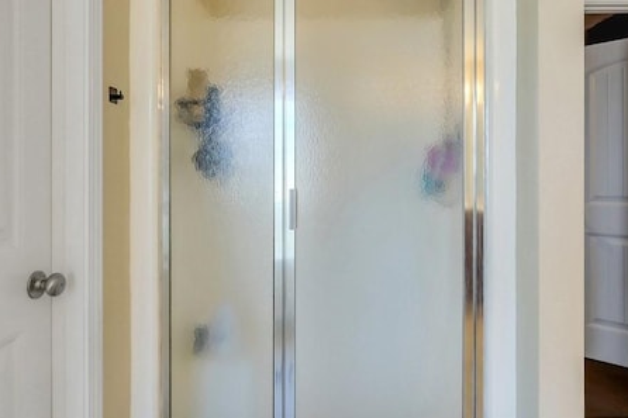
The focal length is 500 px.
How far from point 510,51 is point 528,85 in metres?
0.17

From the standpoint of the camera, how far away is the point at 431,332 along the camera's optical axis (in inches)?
61.6

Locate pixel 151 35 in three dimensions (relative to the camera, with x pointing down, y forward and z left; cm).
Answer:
(-53, 158, 50)

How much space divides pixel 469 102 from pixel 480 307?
648 mm

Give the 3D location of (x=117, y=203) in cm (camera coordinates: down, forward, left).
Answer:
(-1, 146, 57)

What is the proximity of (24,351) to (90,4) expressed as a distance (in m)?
0.84

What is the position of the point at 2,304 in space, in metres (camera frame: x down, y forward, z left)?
(0.20, 1.03, 0.64)

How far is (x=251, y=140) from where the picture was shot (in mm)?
1605

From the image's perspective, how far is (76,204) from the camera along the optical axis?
124 cm

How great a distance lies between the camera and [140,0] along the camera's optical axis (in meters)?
1.58

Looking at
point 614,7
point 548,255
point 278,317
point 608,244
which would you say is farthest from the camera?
point 608,244

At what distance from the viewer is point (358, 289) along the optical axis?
158 centimetres

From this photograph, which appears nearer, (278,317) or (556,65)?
(556,65)

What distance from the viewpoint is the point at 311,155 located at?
1.60m

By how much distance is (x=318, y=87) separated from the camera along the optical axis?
5.24 feet

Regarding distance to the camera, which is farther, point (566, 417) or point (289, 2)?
point (289, 2)

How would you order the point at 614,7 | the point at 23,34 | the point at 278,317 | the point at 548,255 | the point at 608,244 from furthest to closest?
1. the point at 608,244
2. the point at 614,7
3. the point at 278,317
4. the point at 548,255
5. the point at 23,34

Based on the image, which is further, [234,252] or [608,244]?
[608,244]

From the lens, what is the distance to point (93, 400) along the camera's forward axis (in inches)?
49.1

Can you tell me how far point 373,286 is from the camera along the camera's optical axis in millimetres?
1581

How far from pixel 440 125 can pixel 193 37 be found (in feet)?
2.72

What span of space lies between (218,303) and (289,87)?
0.72 m

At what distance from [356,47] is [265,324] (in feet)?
3.06
